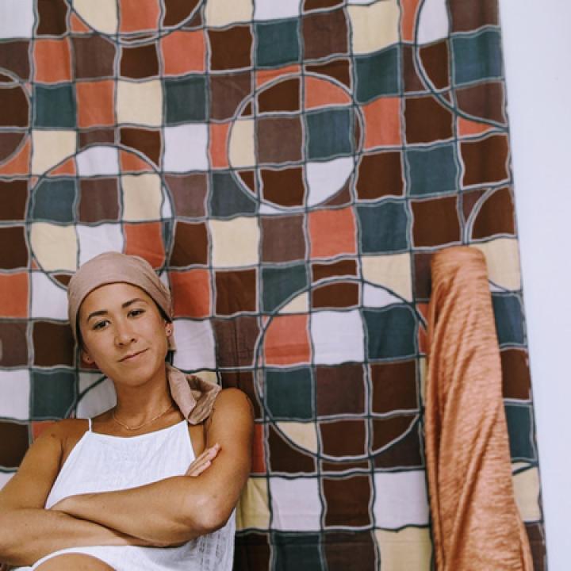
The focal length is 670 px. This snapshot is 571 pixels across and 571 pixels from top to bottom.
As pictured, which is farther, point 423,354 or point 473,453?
point 423,354

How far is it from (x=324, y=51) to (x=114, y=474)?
1.20 metres

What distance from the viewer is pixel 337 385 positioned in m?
1.71

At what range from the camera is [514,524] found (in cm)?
138

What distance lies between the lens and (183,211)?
1.83m

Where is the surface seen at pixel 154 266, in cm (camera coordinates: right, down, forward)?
(-36, -5, 183)

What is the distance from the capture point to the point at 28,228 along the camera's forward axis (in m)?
1.88

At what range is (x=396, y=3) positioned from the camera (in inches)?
68.4

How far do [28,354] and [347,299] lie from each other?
0.89 metres

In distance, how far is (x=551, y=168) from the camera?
65.2 inches

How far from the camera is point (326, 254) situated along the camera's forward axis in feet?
5.72

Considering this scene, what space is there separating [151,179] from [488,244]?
92 cm

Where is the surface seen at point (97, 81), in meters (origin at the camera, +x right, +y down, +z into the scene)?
(-0.54, -0.58, 1.90)

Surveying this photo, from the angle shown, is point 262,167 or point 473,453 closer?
point 473,453

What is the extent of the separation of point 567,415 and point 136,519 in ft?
3.33

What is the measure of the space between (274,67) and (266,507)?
117 cm

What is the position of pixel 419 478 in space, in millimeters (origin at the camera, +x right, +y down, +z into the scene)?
(329, 473, 1635)

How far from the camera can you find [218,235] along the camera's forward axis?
1810 millimetres

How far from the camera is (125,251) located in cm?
185

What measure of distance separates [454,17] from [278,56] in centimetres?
47

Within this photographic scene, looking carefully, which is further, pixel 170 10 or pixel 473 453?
pixel 170 10
